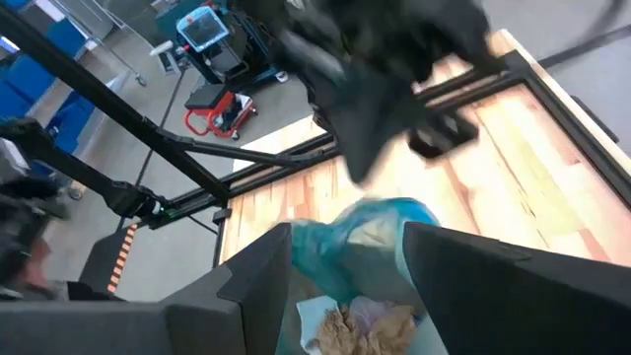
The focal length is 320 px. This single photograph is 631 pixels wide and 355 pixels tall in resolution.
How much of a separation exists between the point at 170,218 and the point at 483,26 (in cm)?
91.3

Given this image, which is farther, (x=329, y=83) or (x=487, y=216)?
(x=487, y=216)

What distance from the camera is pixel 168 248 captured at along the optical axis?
2147 mm

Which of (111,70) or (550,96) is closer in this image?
(550,96)

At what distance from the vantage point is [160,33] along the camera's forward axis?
2.646m

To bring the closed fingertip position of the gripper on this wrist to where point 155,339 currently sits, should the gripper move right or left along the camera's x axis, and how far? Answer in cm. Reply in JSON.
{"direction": "left", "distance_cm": 3.0}

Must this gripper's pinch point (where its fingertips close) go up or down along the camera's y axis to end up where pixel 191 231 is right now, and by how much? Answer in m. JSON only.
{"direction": "down", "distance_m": 0.328}

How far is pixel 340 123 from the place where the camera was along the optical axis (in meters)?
0.241

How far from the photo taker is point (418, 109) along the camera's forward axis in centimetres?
24.8

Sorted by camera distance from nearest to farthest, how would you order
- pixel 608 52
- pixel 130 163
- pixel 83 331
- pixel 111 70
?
pixel 83 331 < pixel 608 52 < pixel 130 163 < pixel 111 70

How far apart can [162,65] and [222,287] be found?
3313mm

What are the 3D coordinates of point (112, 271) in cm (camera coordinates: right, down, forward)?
(-143.4, 64.8, 222.3)

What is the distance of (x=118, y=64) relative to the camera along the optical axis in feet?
14.584

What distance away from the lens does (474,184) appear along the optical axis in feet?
1.804

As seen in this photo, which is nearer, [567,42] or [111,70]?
[567,42]

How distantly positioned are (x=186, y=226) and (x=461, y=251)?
232.3 cm

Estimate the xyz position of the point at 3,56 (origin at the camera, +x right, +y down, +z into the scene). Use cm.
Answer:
(-305.9, -120.0, 309.6)

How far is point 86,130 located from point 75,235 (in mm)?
1397

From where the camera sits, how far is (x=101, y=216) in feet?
9.332

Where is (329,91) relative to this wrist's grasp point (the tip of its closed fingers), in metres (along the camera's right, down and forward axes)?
(0.000, -0.087, 0.138)

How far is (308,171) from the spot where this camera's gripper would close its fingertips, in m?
0.664

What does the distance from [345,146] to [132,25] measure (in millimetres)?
3080

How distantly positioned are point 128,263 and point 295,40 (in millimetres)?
2519

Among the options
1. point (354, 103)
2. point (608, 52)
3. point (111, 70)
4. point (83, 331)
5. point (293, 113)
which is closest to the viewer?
point (83, 331)

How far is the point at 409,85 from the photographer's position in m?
0.240

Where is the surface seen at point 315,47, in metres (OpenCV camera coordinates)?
(0.000, -0.099, 0.240)

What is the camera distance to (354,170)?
0.716 feet
